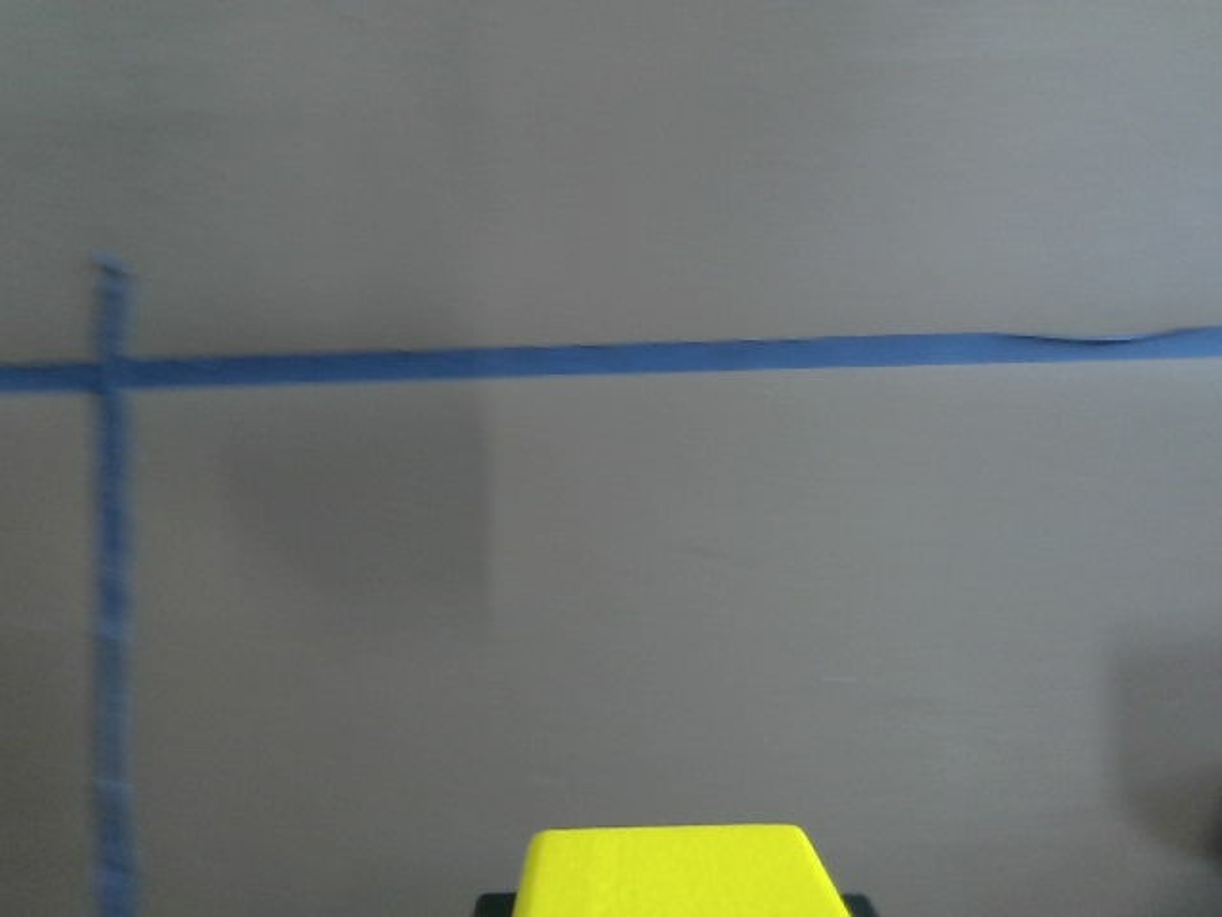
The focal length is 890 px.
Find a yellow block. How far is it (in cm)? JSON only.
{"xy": [701, 870], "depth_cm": 13.4}
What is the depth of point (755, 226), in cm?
27.8
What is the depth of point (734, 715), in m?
0.283
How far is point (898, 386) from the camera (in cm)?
28.0
